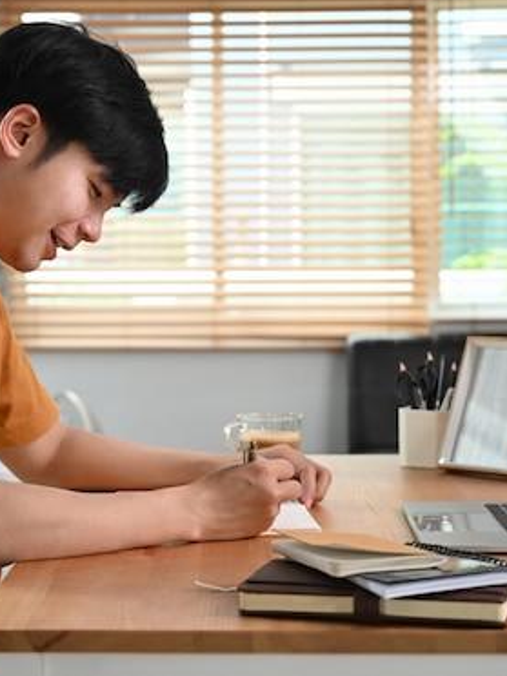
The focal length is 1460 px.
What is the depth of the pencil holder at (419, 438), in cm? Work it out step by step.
Endpoints: (422, 409), (422, 468)
True size ≈ 9.3 cm
Apparent size = 468 - 409 = 59 px
Distance from the camera = focal length · true size / apparent size = 1460 · 9.3 / 59 = 230.1 cm
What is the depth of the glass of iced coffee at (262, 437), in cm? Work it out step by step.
Endpoints: (227, 441), (302, 422)
True size ≈ 11.0 cm
Apparent size = √((302 - 227)² + (441 - 422)²) = 77 px
Distance from the camera = focal length · true size / apparent size = 1460 · 11.0 / 77 = 208.6 cm
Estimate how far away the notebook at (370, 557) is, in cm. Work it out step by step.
Endpoints: (272, 545), (446, 560)
True size ≈ 16.4 cm
Apparent size = √((446 - 272)² + (560 - 545)²) = 175 px
Distance from the camera = focal length · true size / apparent size = 1460 · 16.4 / 175 = 136.8 cm
